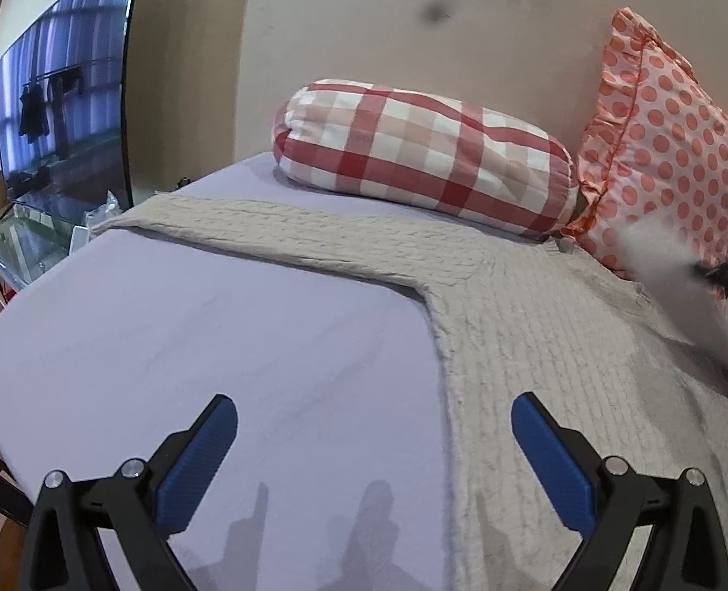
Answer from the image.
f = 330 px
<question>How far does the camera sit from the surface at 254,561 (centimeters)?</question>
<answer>It's about 11.0 cm away.</answer>
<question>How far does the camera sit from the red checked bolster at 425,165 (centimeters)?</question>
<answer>It's about 37.6 cm away.</answer>
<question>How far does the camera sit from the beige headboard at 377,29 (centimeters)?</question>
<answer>It's about 41.1 cm away.</answer>
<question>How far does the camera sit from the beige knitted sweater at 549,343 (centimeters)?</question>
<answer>It's about 25.2 cm away.</answer>
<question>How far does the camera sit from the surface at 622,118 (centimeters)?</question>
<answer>It's about 31.9 cm away.</answer>
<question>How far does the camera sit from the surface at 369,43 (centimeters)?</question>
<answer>It's about 43.0 cm away.</answer>
